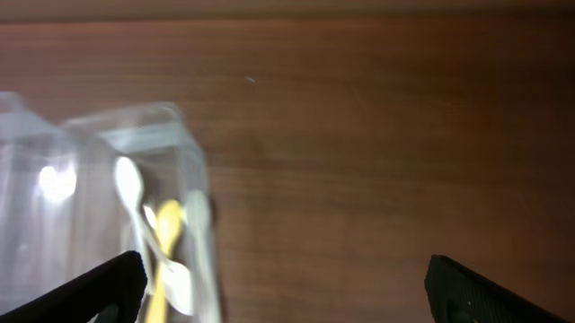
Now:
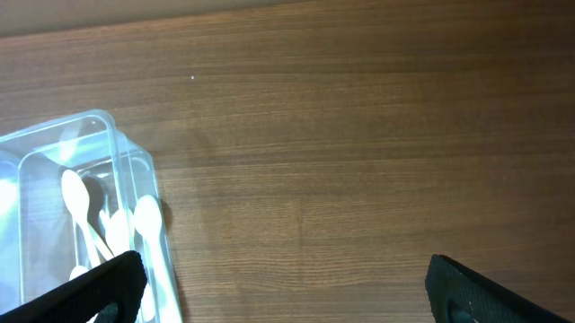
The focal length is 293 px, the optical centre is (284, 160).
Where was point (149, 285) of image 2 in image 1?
[191, 279]
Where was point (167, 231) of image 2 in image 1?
[213, 229]
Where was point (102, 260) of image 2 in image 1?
[148, 249]
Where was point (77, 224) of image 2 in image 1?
[126, 211]
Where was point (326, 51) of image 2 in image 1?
[384, 68]
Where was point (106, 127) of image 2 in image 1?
[169, 120]
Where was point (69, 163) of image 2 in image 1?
[126, 150]
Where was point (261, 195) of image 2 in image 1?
[309, 203]
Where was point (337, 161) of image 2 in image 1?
[387, 178]
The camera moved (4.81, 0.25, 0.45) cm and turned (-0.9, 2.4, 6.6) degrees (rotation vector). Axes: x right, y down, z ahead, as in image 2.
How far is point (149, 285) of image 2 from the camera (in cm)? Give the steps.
In image 1: (191, 279)
Lens distortion: small
With the camera's turn undone = (191, 279) rotated by (0.9, -2.4, -6.6) degrees = (192, 286)
Shift in x = 192 − 149 = 43 px
Pixels from centre = 192 − 284 = -92 px
Depth = (focal length × move right − pixels from centre × move ahead) / shift = (293 × 4.81 − (-92) × 0.45) / 43 = (1409.33 − (-41.4)) / 43 = 1450.73 / 43 = 33.7 cm
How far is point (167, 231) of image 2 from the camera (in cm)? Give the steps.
In image 1: (213, 229)
Lens distortion: small
With the camera's turn undone = (213, 229) rotated by (0.9, -2.4, -6.6) degrees = (208, 233)
Shift in x = 208 − 167 = 41 px
Pixels from centre = 208 − 284 = -76 px
Depth = (focal length × move right − pixels from centre × move ahead) / shift = (293 × 4.81 − (-76) × 0.45) / 41 = (1409.33 − (-34.2)) / 41 = 1443.53 / 41 = 35.2 cm
